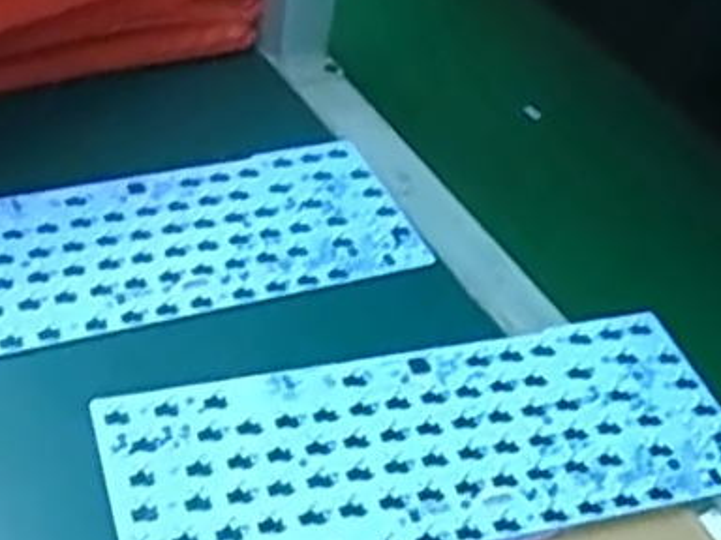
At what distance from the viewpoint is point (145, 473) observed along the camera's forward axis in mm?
524

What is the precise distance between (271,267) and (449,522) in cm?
19.5

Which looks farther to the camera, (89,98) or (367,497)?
(89,98)

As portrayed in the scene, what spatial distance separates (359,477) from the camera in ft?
1.769

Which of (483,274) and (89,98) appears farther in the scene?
(89,98)

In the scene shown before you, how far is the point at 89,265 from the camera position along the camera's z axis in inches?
24.98

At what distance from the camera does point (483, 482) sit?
546 millimetres

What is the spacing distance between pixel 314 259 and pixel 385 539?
19.9 cm

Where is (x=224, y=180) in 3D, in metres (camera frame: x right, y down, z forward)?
(-0.082, -0.054, 0.701)

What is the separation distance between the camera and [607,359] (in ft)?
2.037

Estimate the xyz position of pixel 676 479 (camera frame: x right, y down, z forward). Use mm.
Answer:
(153, 101, 563)

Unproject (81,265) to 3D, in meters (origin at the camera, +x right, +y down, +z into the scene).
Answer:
(-0.152, -0.003, 0.634)

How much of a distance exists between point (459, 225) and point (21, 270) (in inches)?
10.02

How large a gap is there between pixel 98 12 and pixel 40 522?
351 millimetres

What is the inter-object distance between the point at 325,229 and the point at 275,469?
19.0cm

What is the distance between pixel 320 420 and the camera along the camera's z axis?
1.844 feet

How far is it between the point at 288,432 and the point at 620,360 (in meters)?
0.187

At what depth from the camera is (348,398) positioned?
1.898 ft

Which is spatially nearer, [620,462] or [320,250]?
[620,462]

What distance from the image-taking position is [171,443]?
1.775 feet

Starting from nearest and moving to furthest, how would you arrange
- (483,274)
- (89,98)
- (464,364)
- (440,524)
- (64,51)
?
(440,524) → (464,364) → (483,274) → (64,51) → (89,98)

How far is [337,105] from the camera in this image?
2.622 ft

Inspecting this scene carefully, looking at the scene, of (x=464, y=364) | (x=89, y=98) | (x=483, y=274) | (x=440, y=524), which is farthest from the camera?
(x=89, y=98)
